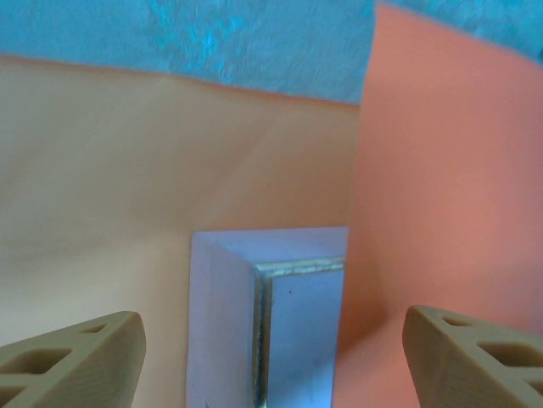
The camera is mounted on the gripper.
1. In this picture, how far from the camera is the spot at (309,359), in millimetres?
84 mm
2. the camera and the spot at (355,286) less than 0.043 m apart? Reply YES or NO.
NO
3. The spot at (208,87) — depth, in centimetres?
13.8 cm
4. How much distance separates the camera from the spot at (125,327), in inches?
3.3 in
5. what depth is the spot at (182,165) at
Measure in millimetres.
136 mm
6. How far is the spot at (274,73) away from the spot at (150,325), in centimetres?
12.2 cm
